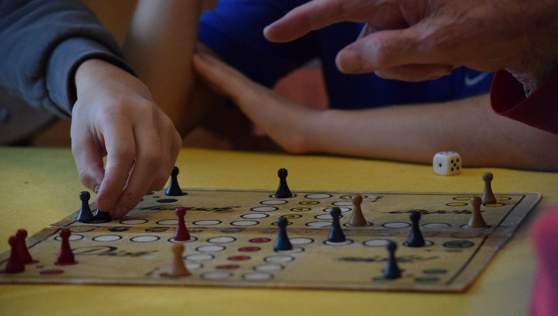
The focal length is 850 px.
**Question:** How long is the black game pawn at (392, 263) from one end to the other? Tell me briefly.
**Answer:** About 2.5 centimeters.

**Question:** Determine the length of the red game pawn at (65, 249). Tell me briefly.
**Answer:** About 2.6 centimeters.

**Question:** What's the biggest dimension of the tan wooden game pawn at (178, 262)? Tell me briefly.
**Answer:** About 2.1 centimeters, I think.

